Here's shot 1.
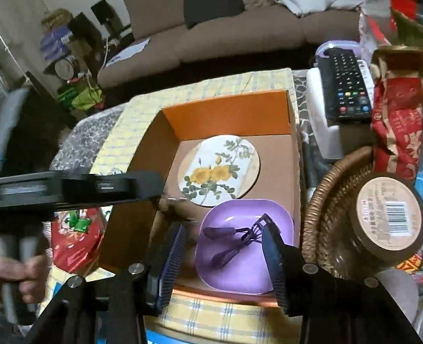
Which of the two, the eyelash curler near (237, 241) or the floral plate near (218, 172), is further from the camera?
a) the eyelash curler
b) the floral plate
b
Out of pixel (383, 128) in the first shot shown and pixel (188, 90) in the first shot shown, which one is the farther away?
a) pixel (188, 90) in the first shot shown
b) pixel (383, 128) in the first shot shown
a
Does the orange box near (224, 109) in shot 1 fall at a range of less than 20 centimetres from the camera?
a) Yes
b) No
b
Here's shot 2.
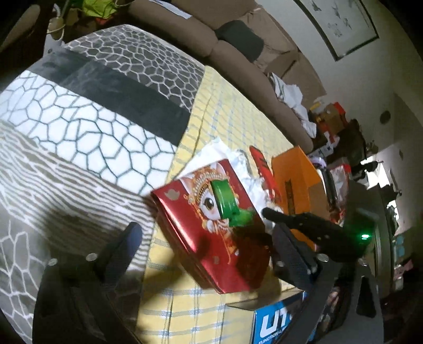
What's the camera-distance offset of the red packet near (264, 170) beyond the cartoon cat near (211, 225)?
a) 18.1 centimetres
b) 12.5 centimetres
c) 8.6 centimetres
a
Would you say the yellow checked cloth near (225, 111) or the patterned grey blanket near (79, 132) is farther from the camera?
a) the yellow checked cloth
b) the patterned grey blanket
a
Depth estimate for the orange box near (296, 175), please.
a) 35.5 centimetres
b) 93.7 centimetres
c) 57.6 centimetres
a
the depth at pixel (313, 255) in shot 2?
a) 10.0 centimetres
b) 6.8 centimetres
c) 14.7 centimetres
b
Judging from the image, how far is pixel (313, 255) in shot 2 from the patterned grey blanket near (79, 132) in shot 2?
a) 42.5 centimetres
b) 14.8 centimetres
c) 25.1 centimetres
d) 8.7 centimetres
c
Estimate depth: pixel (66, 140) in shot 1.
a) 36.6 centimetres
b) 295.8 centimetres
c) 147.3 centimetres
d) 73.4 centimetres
d
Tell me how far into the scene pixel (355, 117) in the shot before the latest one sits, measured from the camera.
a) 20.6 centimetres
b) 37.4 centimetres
a
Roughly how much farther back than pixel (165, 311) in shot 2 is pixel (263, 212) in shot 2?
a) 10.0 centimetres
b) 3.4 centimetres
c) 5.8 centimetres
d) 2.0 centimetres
a
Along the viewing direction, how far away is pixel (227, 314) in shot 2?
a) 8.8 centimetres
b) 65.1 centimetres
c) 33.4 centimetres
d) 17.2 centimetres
d
